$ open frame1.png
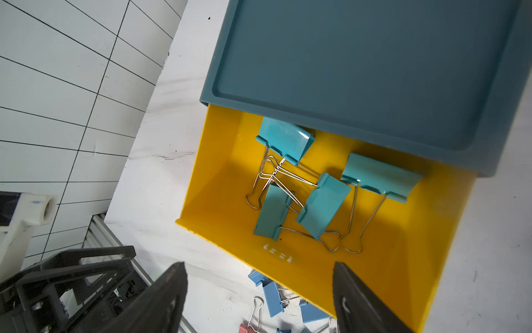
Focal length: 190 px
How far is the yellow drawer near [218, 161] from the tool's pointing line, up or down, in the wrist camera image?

Jog 0.3 cm up.

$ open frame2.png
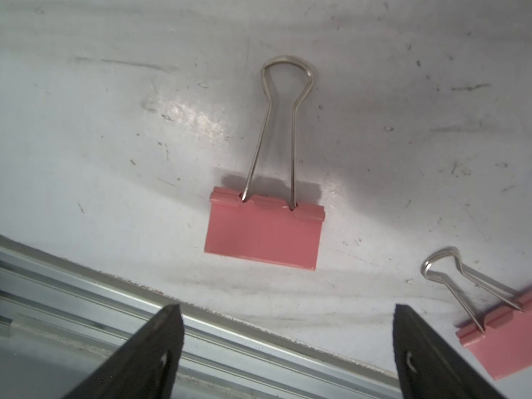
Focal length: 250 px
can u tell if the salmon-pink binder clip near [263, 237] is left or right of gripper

I'd say left.

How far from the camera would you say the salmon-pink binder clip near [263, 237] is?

About 11.2 cm.

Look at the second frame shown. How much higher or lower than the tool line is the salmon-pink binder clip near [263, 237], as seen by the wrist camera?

Target offset 1.5 cm up.

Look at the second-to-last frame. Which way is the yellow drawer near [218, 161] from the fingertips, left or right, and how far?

Roughly 4.6 cm left.

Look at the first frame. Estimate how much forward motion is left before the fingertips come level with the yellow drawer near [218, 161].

11.9 cm ahead.

